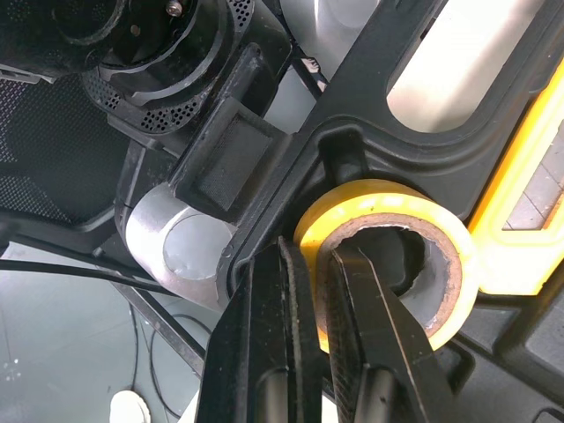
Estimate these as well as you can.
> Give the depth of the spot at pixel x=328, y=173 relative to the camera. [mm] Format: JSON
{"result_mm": 104}
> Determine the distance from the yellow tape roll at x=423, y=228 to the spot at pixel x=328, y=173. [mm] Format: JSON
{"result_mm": 32}
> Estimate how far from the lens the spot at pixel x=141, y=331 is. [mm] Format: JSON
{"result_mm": 808}
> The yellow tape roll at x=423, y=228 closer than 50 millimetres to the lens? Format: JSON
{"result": false}
